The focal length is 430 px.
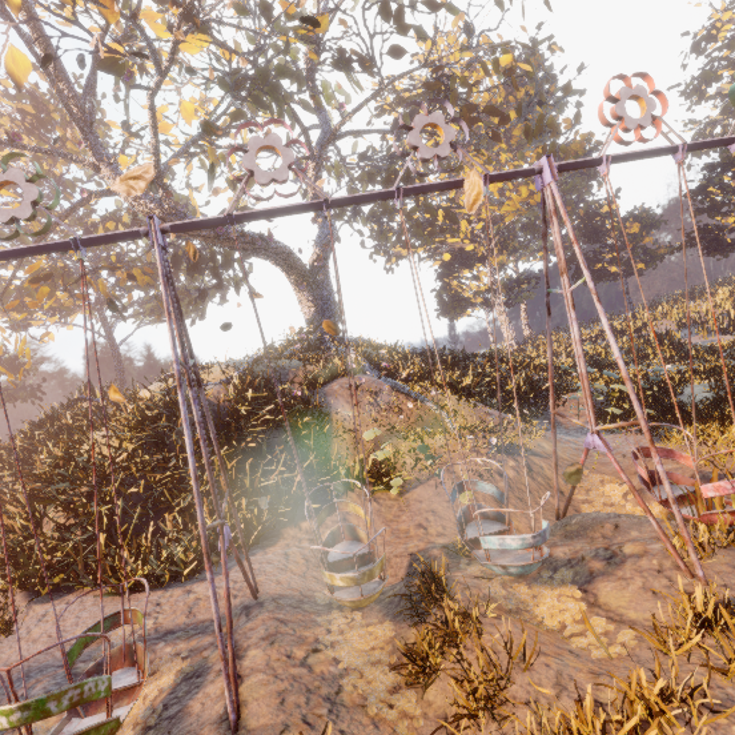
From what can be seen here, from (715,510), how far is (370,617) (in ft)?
18.5

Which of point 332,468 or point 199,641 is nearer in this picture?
point 199,641

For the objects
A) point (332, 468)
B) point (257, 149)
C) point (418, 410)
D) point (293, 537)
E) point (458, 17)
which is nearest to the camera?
point (257, 149)

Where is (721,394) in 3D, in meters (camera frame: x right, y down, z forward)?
(12.47, 1.02, 15.66)

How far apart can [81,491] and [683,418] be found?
60.4 feet

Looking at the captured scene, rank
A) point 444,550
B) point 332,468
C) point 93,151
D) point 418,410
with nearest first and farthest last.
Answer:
point 444,550 < point 332,468 < point 418,410 < point 93,151

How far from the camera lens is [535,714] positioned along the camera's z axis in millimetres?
3817

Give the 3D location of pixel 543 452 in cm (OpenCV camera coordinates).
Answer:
(491, 240, 1209)

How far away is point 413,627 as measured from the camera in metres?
6.16

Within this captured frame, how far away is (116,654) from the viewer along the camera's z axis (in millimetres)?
5802

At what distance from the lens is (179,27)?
13.1 m

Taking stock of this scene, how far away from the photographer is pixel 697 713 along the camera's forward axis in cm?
379

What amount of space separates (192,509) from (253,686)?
252 inches

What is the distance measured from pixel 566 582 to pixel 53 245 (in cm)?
882

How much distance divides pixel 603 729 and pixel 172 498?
1074 centimetres

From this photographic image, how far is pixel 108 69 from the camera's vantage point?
13.1 m

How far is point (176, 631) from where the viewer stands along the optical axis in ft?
22.9

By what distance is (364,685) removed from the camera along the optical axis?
5331 mm

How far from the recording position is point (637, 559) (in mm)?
6350

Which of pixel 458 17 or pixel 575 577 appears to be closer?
pixel 575 577

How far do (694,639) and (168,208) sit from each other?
18384mm

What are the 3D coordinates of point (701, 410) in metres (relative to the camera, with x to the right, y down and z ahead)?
(10.89, 1.47, 14.45)
